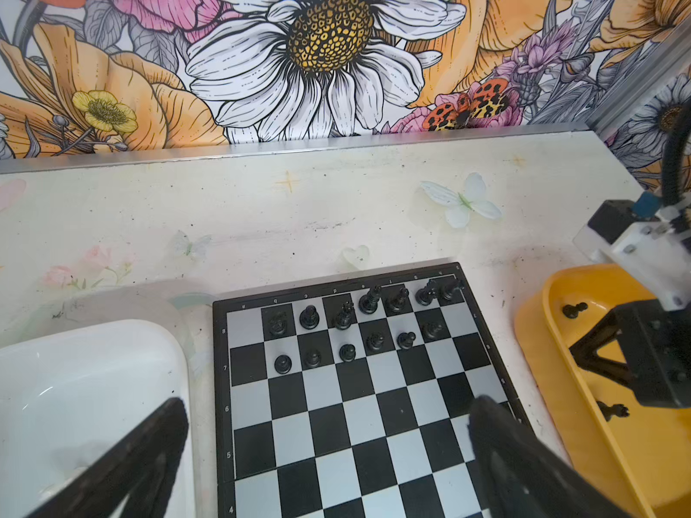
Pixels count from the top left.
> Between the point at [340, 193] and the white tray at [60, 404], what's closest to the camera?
The white tray at [60, 404]
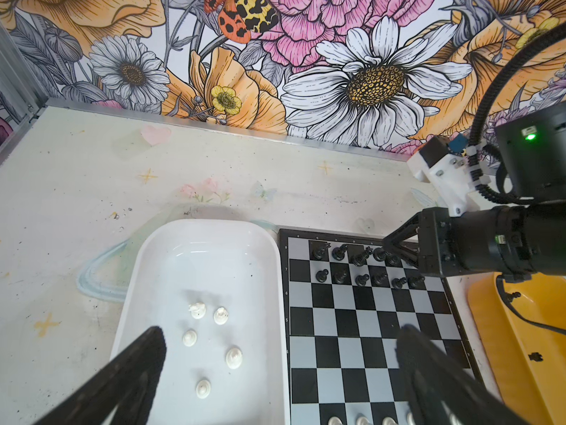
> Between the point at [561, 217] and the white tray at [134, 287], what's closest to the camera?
The point at [561, 217]
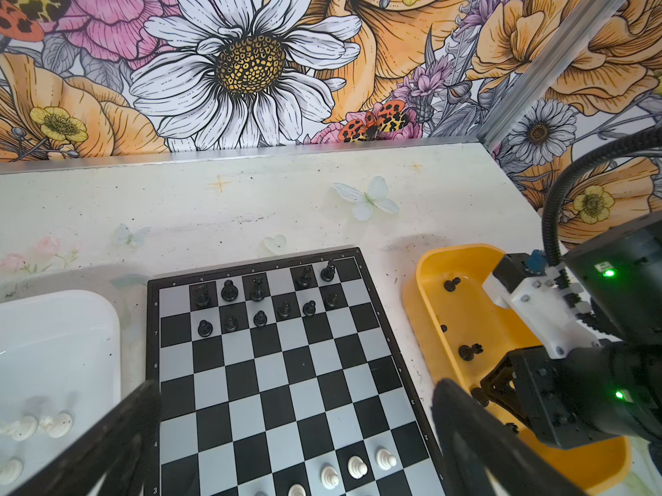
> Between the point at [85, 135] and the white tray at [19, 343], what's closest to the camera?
The white tray at [19, 343]
